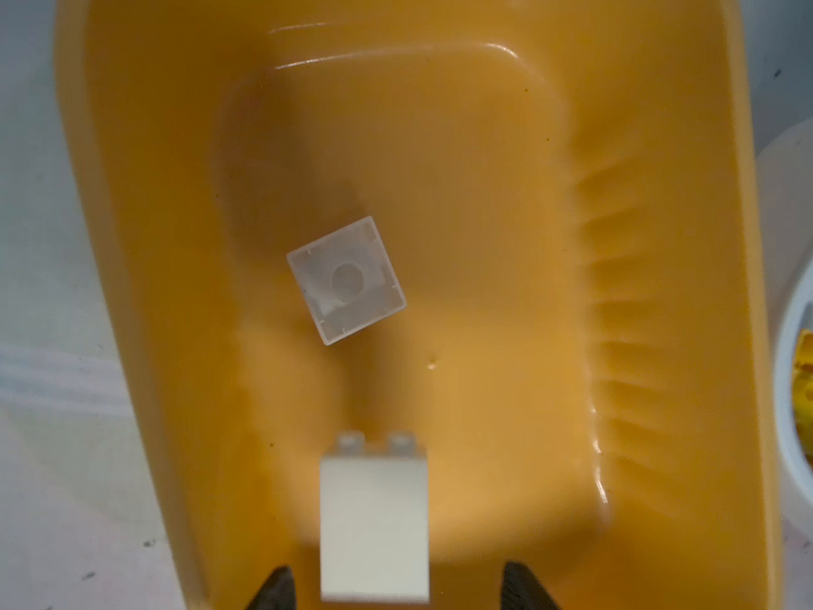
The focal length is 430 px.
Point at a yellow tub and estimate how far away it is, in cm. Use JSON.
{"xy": [486, 85], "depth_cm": 16.2}
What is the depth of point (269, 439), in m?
0.158
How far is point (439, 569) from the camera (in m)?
0.179
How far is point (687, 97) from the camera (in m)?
0.124
